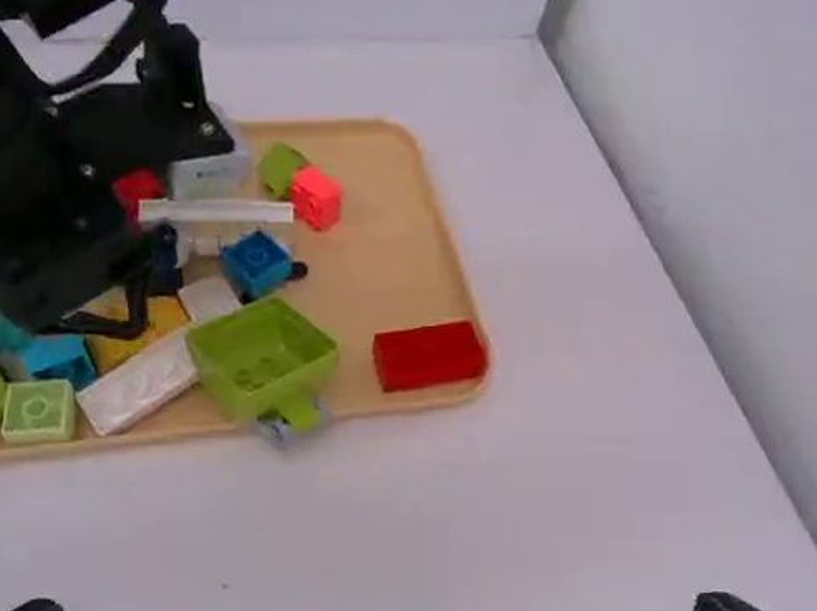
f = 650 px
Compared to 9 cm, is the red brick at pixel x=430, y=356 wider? No.
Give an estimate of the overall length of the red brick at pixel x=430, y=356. Approx. 7.0 cm.
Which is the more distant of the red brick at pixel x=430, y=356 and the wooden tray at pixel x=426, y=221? The wooden tray.
